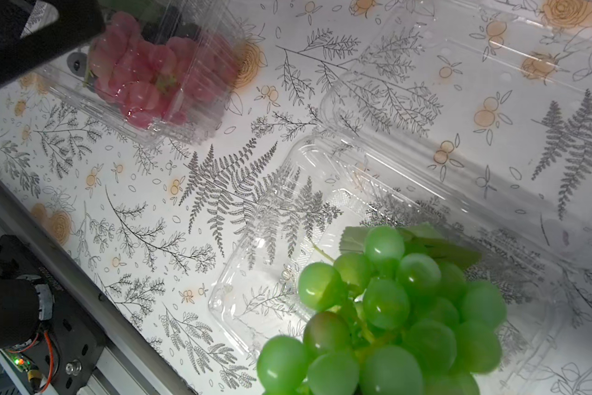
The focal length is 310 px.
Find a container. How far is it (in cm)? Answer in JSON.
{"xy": [464, 72], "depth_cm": 22.1}
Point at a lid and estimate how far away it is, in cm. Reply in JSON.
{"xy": [488, 103], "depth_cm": 21.3}
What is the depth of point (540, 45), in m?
0.21
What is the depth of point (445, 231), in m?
0.21
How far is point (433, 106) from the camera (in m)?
0.23
